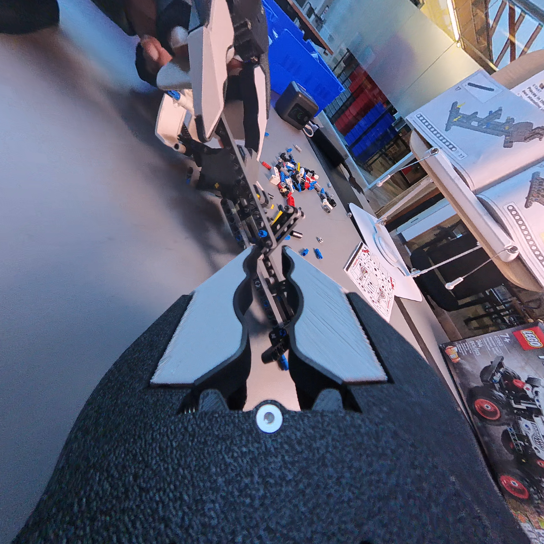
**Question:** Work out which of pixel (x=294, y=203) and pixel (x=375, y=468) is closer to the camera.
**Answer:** pixel (x=375, y=468)

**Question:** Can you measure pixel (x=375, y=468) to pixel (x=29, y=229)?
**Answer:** about 18.2 centimeters

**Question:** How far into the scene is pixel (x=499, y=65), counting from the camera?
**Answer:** about 341.1 centimeters

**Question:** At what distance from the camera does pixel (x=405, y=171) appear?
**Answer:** about 465.7 centimeters

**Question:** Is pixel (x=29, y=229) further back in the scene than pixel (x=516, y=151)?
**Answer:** no

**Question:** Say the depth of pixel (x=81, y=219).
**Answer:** about 14.3 centimeters

